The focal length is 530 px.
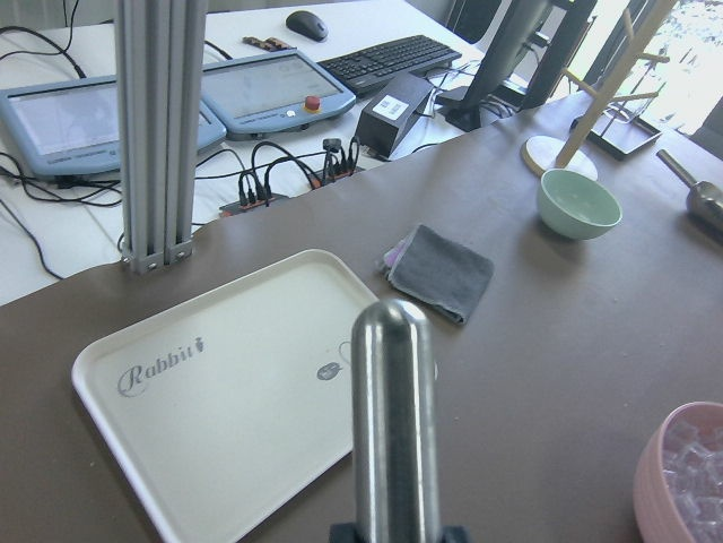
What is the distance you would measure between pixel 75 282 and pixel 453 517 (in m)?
0.432

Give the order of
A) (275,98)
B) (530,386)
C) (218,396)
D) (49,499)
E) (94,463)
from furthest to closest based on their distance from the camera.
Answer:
(275,98) > (530,386) > (218,396) > (94,463) > (49,499)

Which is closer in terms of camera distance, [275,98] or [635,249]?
[635,249]

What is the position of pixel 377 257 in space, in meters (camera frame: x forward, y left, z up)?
(0.677, -0.020, 0.022)

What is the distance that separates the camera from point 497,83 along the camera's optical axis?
1.042m

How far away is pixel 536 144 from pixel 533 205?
18.3 centimetres

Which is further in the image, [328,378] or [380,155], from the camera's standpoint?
[380,155]

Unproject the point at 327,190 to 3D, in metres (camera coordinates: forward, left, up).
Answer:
(0.742, 0.049, 0.119)

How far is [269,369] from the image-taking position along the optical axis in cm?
52.2

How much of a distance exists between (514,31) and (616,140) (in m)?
0.361

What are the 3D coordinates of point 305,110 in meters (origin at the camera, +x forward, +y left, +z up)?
(1.003, 0.108, 0.313)

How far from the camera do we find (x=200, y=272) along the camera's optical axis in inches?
22.95

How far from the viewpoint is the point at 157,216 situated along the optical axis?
0.522 metres

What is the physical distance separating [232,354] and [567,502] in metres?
0.359

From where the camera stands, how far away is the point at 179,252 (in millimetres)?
576

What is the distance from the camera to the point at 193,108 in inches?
18.46

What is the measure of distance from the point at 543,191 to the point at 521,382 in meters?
0.331

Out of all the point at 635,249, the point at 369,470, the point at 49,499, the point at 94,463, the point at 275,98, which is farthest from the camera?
the point at 275,98

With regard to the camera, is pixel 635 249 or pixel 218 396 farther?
pixel 635 249

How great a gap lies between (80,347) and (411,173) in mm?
531

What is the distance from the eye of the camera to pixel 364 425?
0.132 meters

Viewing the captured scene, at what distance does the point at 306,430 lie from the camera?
0.489 m

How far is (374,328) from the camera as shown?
136 mm
